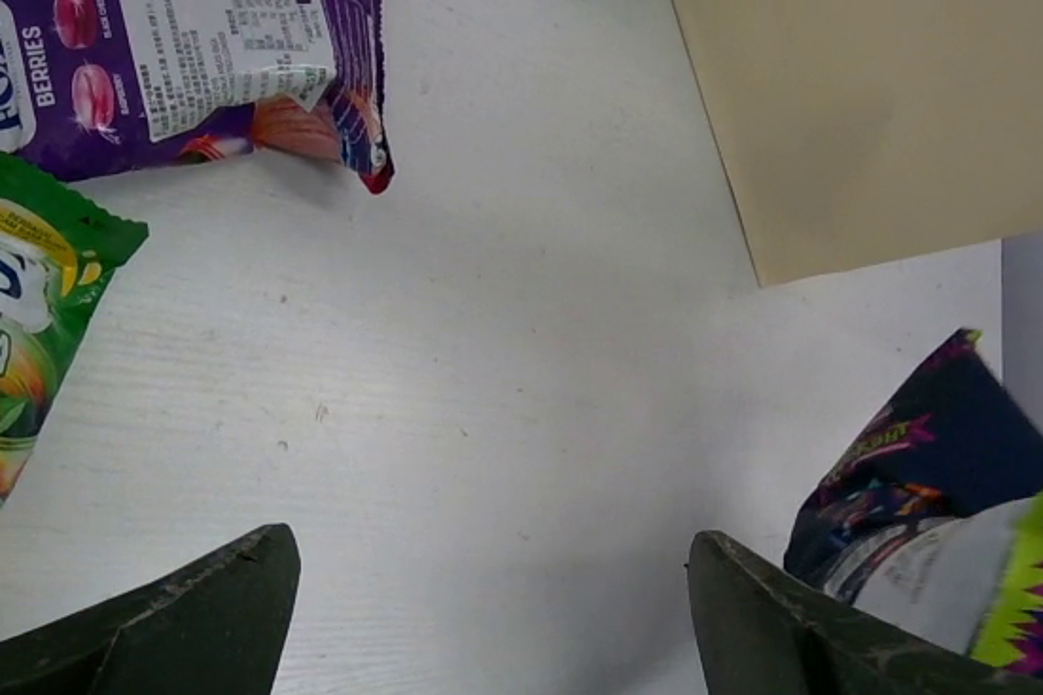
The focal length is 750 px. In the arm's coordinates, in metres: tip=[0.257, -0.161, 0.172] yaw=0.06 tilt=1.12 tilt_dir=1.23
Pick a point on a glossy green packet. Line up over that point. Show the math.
Glossy green packet: at (23, 256)
Going straight down, the gripper lands at: (235, 535)
Offset right in the image ≈ -0.072 m
Offset up in the image ≈ 0.083 m
Image right, in the arm's axes = (cos(yaw), sin(yaw)) = (cos(0.06), sin(0.06)) = (0.998, 0.060)
Image up, in the arm's axes = (-sin(yaw), cos(yaw)) = (-0.060, 0.998)
Move = offset right · image right + offset up · image up = -0.072 · (0.998, 0.060) + 0.083 · (-0.060, 0.998) = (-0.077, 0.079) m
New position = tip + move = (0.257, -0.161) + (-0.077, 0.079) = (0.180, -0.082) m
Length of the move = √((-0.077)² + 0.079²) = 0.110 m
Lined up before moving (within 0.02 m)? 0.110 ≥ 0.02, so no
